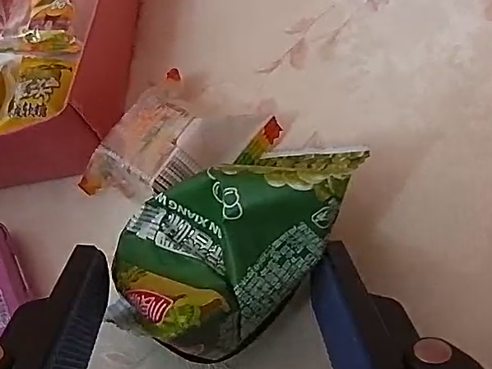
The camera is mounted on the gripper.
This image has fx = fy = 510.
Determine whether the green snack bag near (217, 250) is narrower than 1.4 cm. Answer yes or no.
No.

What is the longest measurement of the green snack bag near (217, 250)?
About 5.0 cm.

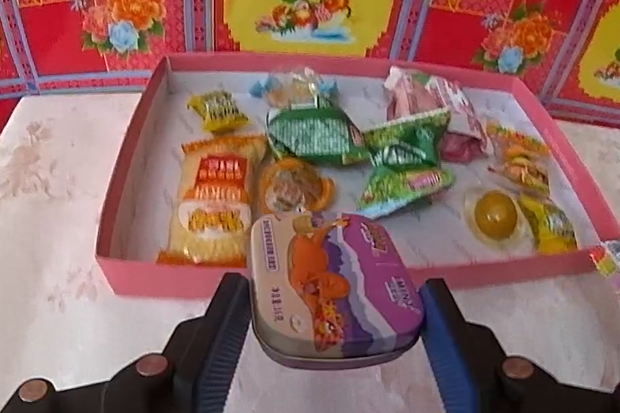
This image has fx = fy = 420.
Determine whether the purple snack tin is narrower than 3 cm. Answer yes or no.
No.

